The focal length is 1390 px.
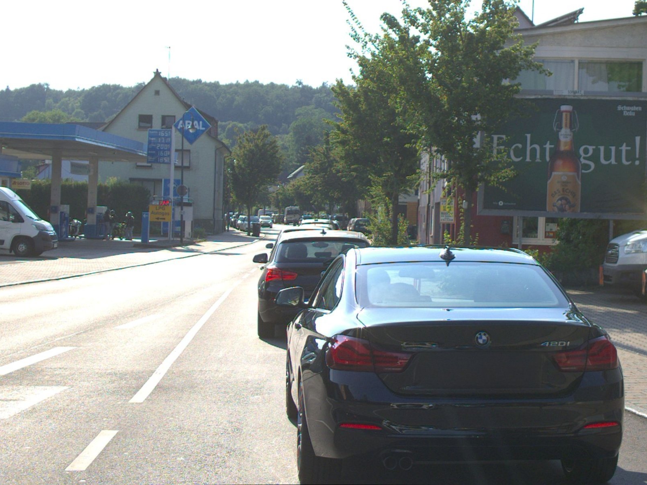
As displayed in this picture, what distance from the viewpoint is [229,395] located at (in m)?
12.4

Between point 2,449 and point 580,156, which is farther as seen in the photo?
point 580,156

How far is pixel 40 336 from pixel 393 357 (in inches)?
490

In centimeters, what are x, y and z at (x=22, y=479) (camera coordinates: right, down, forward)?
(-180, 141, 826)

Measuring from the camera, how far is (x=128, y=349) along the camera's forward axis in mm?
16703

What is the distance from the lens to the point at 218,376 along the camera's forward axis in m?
14.0

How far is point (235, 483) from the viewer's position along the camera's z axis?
827cm

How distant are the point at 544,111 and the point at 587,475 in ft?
81.4

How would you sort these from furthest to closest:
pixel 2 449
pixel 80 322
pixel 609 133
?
pixel 609 133, pixel 80 322, pixel 2 449

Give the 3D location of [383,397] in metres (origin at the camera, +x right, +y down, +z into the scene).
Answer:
(0.30, 0.77, 6.90)

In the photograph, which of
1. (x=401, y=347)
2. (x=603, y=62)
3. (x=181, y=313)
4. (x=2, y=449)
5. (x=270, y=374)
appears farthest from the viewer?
(x=603, y=62)

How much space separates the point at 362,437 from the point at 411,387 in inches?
13.6

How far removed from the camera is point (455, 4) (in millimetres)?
29010

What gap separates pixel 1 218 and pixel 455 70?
25.2m

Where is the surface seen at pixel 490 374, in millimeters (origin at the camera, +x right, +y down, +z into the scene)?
(840, 659, 6988)

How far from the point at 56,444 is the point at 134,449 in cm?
61

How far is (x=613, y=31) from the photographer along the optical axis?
36.9 meters

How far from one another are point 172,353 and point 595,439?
975cm

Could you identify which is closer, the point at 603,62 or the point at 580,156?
the point at 580,156

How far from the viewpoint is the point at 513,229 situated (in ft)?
122

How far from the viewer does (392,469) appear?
22.1ft

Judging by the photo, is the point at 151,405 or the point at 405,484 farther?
the point at 151,405

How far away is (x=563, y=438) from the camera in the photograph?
691cm
